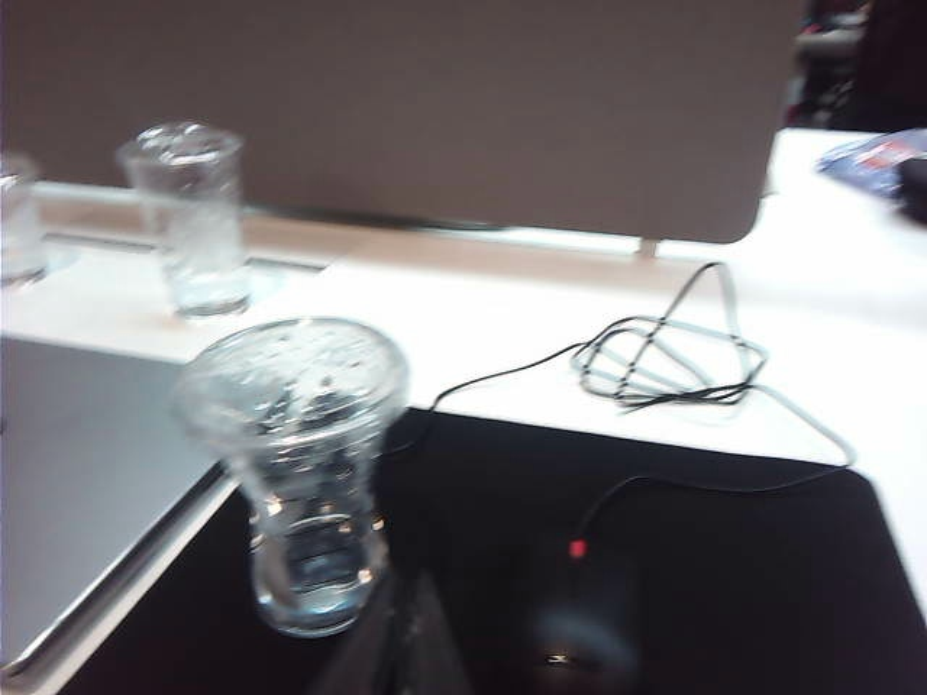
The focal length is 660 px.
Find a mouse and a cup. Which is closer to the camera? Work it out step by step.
Mouse: pixel (574, 587), depth ≈ 29.0 cm
Cup: pixel (181, 165), depth ≈ 50.8 cm
Compare the depths: 29.0 < 50.8
Closer to the camera: mouse
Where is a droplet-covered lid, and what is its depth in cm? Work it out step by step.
Location: (297, 382)
Opposite edges: (174, 393), (408, 374)
Apparent span = √((408 - 174)² + (393 - 374)²) = 235 px
Actual span ≈ 9.0 cm
Depth = focal length · actual span / apparent span = 660 · 9.0 / 235 = 25.3 cm
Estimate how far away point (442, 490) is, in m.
0.382
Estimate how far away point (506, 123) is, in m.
0.675
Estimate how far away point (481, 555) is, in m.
0.339
